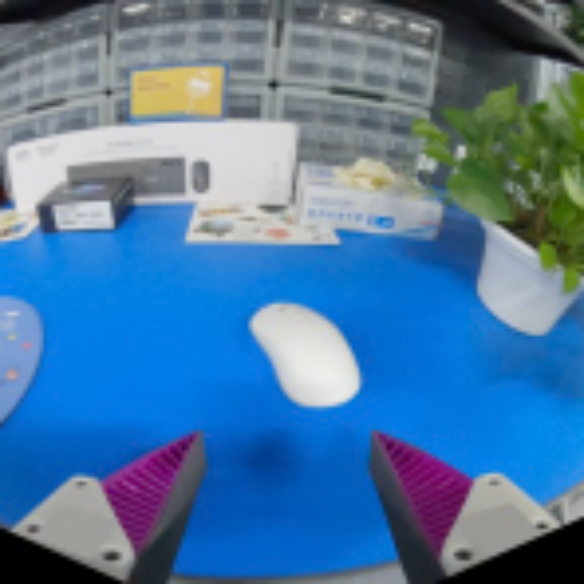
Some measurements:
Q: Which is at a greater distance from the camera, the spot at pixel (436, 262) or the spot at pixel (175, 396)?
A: the spot at pixel (436, 262)
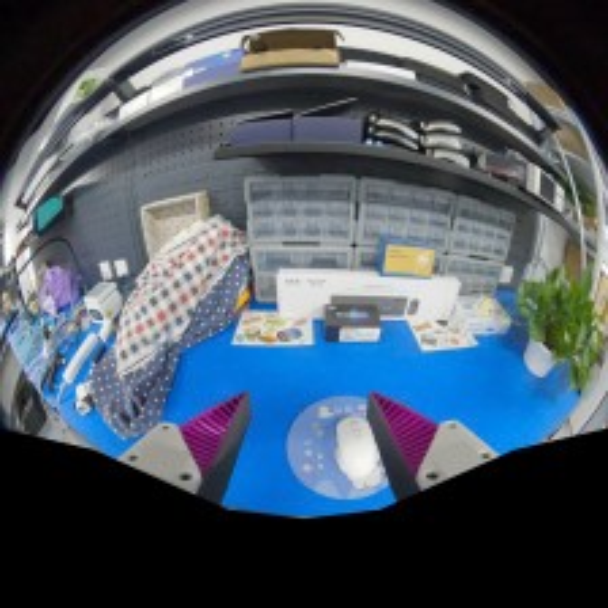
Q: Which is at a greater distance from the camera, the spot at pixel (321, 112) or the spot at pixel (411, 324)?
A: the spot at pixel (411, 324)
